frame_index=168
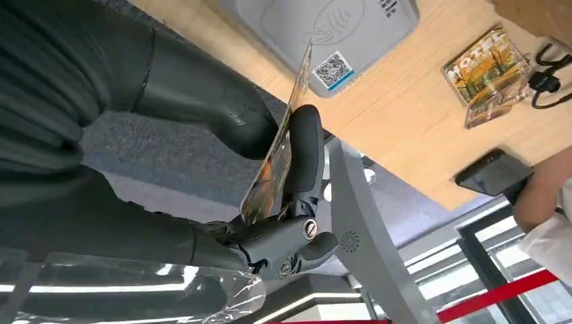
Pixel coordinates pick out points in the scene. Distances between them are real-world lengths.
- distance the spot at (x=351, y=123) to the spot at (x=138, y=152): 44.0 inches
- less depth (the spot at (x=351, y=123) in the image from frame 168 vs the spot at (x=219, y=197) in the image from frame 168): the spot at (x=351, y=123) in the image from frame 168
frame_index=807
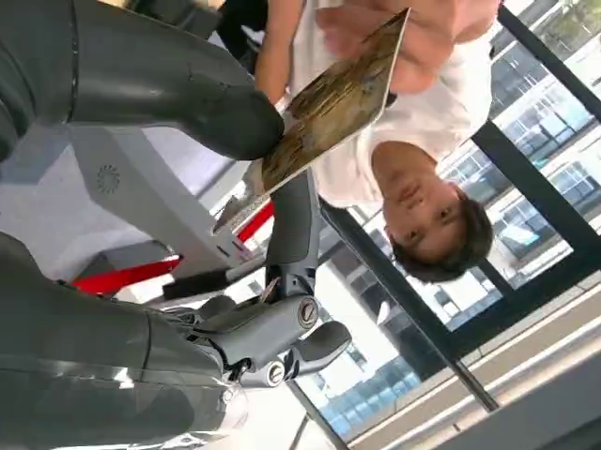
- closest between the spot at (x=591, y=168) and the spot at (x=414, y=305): the spot at (x=591, y=168)
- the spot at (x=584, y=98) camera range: 111.8 inches
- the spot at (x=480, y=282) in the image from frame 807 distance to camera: 128.0 inches
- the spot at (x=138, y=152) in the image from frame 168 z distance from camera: 46.6 inches
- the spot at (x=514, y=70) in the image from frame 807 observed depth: 117.0 inches
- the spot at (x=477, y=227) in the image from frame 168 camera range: 133.4 inches
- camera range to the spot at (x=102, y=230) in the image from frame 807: 111.6 inches
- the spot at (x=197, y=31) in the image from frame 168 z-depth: 7.2 inches
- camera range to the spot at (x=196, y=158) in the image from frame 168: 51.4 inches
